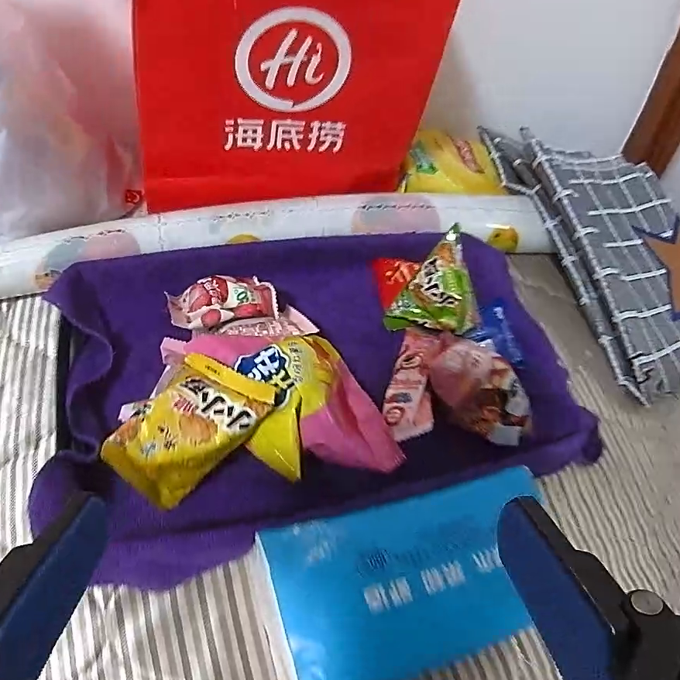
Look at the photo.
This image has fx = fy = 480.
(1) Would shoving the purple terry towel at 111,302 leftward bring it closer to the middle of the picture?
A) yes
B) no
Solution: B
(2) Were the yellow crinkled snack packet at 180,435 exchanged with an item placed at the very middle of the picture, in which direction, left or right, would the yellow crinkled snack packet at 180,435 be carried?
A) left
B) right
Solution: B
